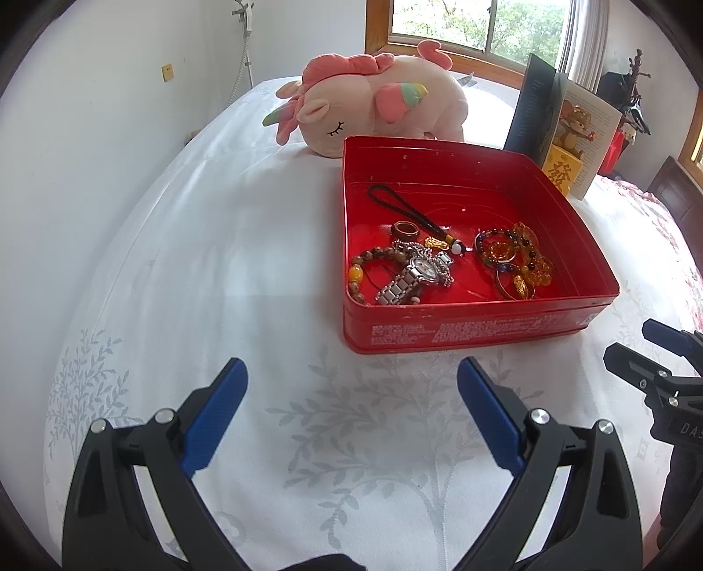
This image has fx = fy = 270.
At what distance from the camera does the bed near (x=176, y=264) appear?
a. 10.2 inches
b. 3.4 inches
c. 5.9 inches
a
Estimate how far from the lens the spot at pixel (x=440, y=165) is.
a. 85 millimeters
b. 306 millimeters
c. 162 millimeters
b
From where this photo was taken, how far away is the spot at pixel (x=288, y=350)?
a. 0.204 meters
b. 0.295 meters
a
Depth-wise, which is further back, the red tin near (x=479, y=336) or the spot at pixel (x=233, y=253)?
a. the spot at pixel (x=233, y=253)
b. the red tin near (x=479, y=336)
a
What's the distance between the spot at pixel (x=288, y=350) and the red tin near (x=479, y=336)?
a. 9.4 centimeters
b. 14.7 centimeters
b
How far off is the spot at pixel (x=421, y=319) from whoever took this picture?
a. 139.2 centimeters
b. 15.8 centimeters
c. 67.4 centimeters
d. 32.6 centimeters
b
